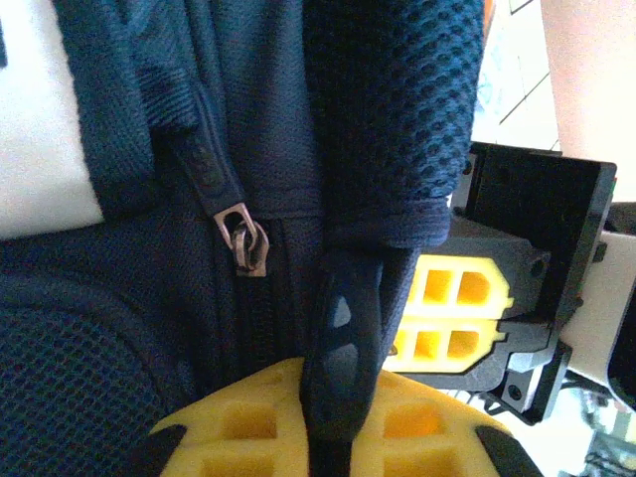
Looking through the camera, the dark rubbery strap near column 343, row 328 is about 6.9 cm away.
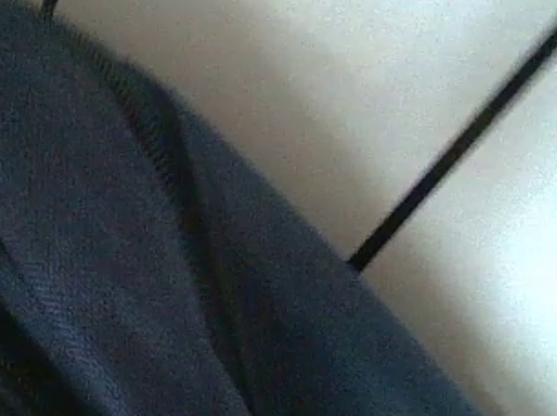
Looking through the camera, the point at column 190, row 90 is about 16.9 cm away.
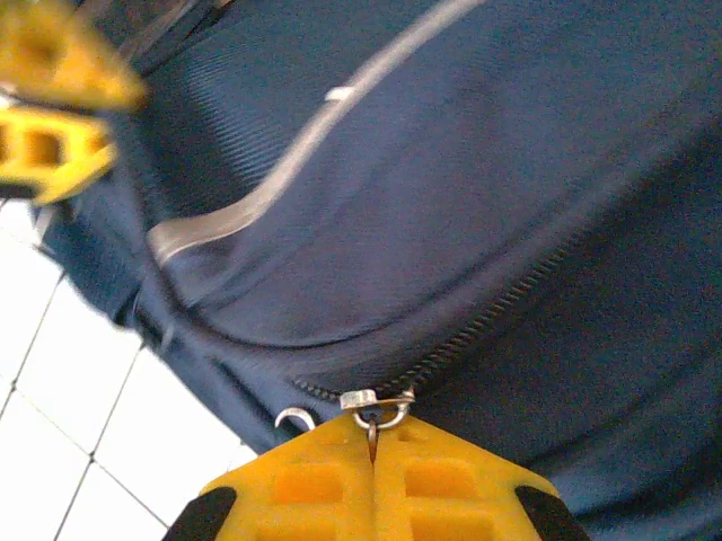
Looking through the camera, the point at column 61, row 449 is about 31.7 cm away.
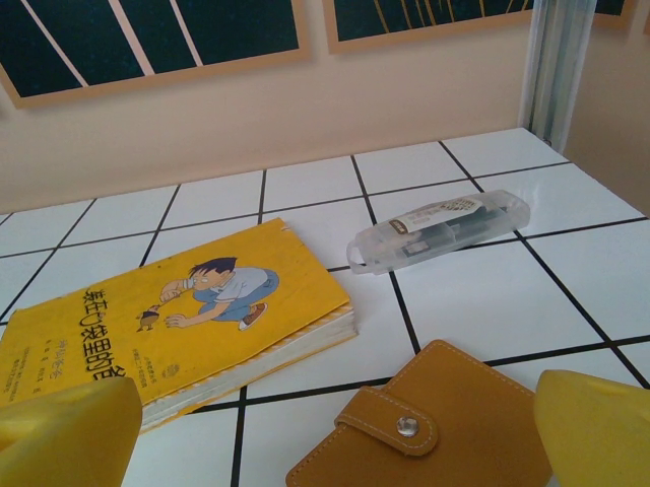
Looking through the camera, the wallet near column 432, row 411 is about 17.9 cm away.
